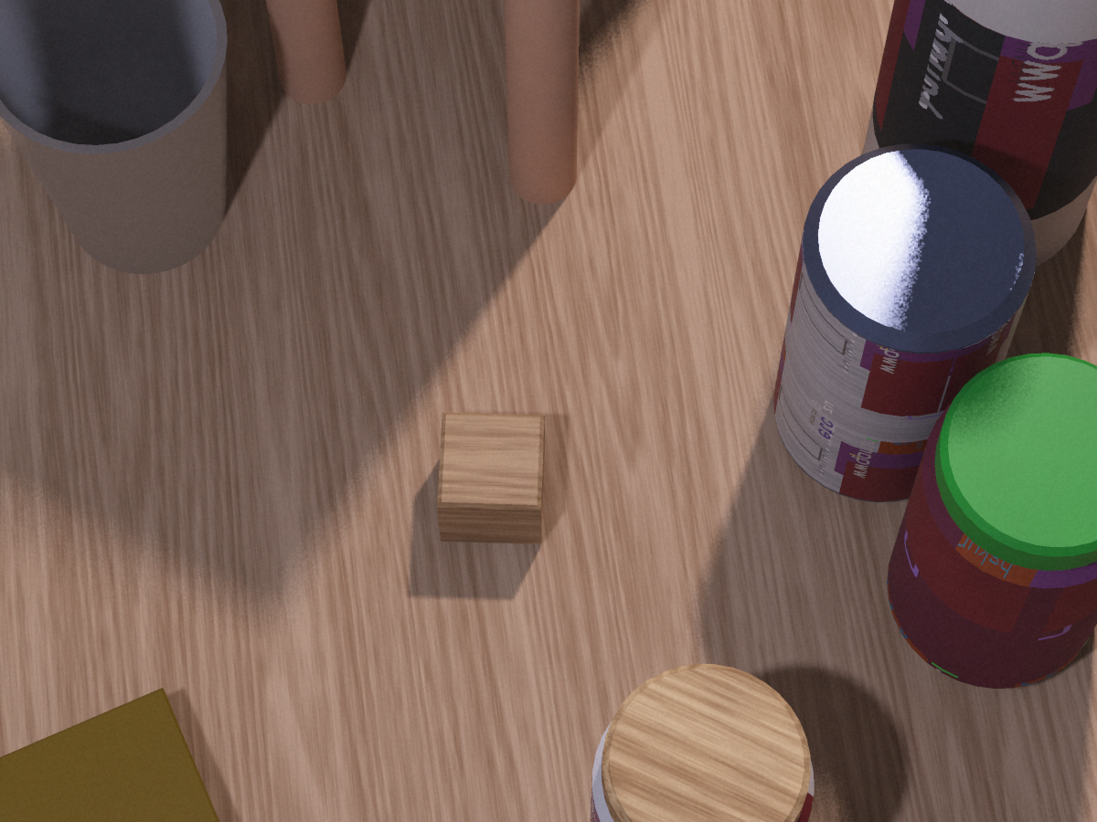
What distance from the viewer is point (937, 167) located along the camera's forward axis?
799mm

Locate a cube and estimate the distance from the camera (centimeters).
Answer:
[491, 478], 85.9 centimeters

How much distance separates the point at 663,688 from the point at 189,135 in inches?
8.79

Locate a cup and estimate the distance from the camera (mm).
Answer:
(116,99), 917 mm

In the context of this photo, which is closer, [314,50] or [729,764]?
[729,764]

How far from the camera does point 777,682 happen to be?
2.840 ft

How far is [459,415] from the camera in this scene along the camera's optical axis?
0.867 m

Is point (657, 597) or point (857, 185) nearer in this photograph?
point (857, 185)

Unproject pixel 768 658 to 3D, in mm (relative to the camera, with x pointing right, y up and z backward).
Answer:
(68, -77, -869)

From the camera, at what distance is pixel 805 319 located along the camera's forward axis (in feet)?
2.656

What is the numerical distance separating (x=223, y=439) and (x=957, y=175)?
25.4cm

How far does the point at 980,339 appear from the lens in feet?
2.565

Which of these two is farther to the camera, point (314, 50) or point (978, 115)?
point (314, 50)

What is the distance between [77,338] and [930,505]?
0.964 feet

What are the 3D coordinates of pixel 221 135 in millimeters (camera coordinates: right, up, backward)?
(-101, 86, -872)

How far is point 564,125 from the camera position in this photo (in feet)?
2.911

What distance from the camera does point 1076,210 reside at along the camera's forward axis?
90.1cm

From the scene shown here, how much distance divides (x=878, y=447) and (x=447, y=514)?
13.3cm

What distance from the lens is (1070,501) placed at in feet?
2.506
